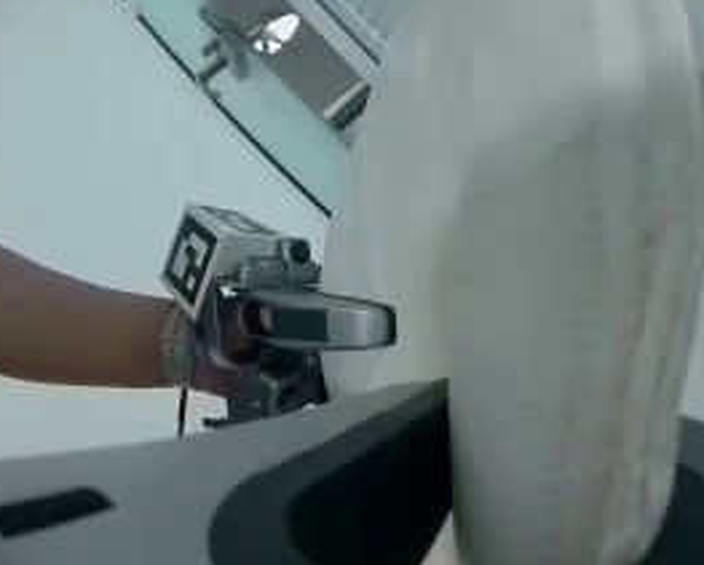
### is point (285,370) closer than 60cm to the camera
yes

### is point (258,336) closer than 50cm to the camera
yes

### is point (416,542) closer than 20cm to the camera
yes

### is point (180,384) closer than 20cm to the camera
no

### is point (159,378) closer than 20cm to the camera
no

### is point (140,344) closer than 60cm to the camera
yes

